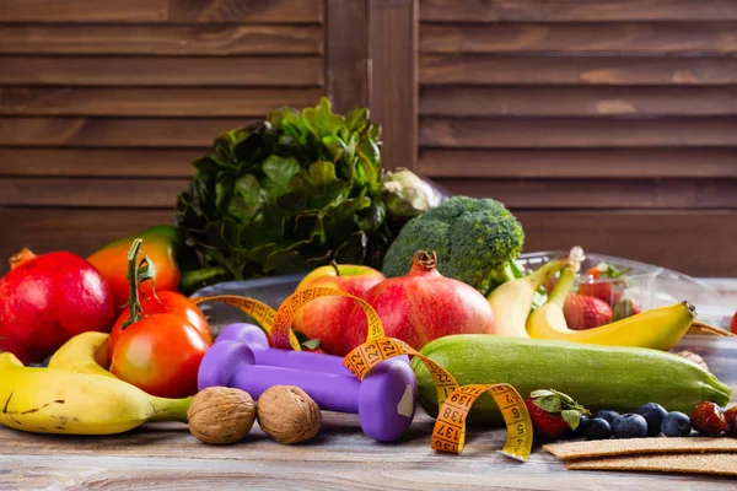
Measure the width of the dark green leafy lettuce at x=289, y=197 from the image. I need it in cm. ~19.0 cm
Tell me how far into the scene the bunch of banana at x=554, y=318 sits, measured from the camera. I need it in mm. ~1018 mm
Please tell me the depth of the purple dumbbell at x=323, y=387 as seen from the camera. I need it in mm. ~804 mm
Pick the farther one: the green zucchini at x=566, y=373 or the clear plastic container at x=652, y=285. The clear plastic container
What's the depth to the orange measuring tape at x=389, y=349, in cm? ~79.1 cm
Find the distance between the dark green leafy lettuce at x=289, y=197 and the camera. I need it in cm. ~114.5 cm
